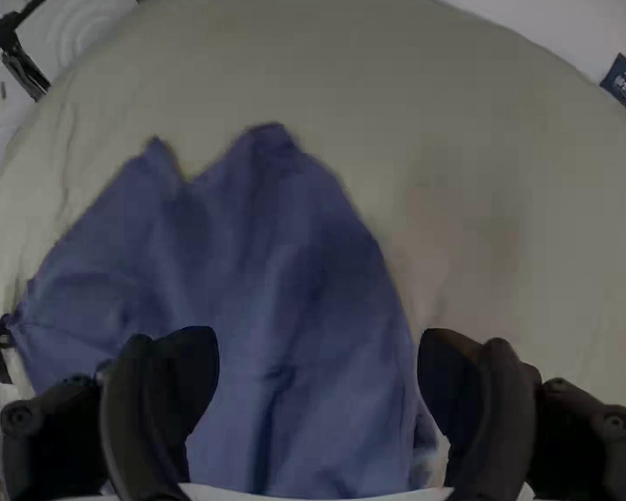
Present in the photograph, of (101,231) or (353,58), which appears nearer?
(101,231)

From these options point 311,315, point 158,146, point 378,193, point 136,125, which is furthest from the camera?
point 136,125

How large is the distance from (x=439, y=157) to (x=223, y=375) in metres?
0.25

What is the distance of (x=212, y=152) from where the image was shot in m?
0.22

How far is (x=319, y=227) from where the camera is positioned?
184 mm

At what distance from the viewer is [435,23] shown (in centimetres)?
25.9

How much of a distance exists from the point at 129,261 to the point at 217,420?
0.16 m

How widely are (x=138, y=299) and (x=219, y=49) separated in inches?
14.35

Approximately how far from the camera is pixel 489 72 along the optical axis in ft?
0.72

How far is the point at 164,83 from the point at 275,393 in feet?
1.35

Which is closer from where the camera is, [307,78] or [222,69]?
[307,78]

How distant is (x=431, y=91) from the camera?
0.708 ft

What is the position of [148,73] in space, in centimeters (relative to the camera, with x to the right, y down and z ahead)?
(-29.2, -29.1, 29.6)

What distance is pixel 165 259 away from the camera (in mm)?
193

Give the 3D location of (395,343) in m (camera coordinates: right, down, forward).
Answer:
(0.056, 0.066, 0.162)

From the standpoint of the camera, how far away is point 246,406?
16.2 centimetres

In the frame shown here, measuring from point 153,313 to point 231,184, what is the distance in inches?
5.17

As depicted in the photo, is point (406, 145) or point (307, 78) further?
point (307, 78)

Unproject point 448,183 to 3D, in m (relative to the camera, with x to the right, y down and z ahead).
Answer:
(0.115, -0.054, 0.187)

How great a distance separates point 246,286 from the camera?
18.1cm

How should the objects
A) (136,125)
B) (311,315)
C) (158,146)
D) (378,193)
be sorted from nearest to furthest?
(311,315) < (378,193) < (158,146) < (136,125)

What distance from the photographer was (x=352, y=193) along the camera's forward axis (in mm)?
194

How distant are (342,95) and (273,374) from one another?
0.859 ft
